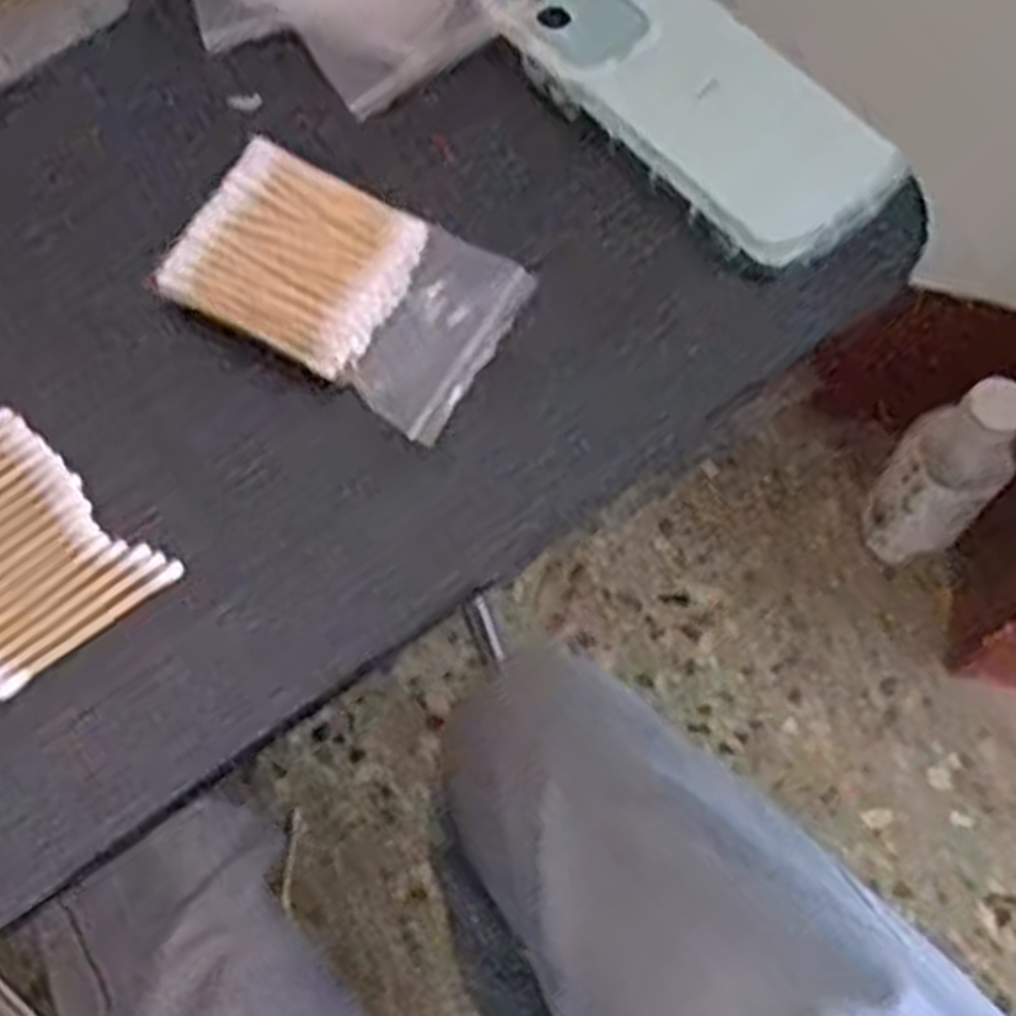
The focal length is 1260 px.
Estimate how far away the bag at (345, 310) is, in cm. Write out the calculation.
Edge pixels: (207, 199), (487, 365)
Real span ≈ 11.1 cm
Apparent span = sqrt((487 - 207)^2 + (365 - 199)^2) = 326 px
Distance = focal length * real span / apparent span = 1260 * 11.1 / 326 = 42.9 cm
